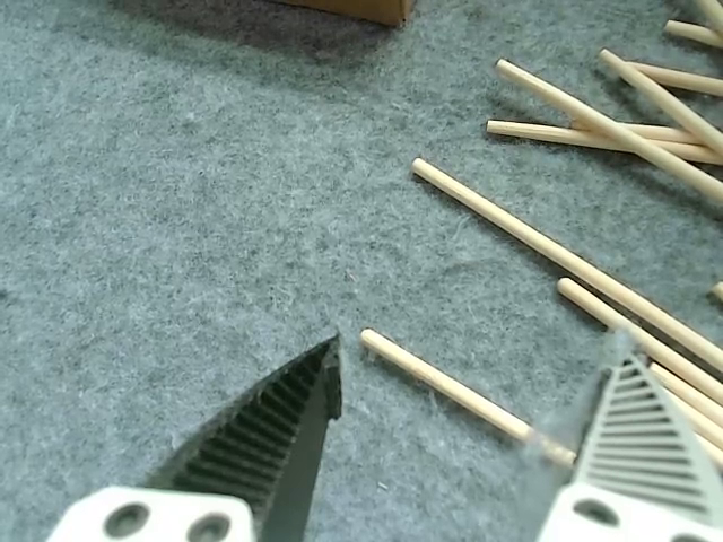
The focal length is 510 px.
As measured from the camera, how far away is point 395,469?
16.7 cm

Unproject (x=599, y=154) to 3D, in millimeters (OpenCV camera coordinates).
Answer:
(89, -44, 192)

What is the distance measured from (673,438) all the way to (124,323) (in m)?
0.179

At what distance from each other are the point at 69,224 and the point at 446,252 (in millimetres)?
154

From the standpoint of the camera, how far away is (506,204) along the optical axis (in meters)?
0.190

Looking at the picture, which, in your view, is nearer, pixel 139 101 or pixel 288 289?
pixel 288 289

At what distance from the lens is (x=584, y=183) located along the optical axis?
0.189m

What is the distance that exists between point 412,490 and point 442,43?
0.175 metres

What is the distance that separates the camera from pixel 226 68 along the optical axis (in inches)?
8.92

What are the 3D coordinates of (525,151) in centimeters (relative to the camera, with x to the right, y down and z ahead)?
(6.3, -4.6, 19.6)

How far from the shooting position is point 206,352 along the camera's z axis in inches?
7.37

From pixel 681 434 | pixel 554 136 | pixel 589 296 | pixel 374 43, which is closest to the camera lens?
pixel 681 434

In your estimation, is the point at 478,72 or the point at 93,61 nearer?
the point at 478,72

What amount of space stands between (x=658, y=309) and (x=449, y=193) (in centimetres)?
8.1

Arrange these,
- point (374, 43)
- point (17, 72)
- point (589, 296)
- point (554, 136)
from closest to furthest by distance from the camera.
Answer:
point (589, 296) → point (554, 136) → point (374, 43) → point (17, 72)

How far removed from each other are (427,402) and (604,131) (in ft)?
0.381

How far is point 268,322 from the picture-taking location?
0.616ft

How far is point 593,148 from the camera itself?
193 mm

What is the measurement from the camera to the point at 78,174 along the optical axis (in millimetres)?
219

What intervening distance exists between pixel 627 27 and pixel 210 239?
18.9 cm

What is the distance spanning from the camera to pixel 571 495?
0.070 metres

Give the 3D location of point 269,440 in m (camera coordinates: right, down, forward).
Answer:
(-0.017, 0.032, 0.096)

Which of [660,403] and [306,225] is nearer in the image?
[660,403]
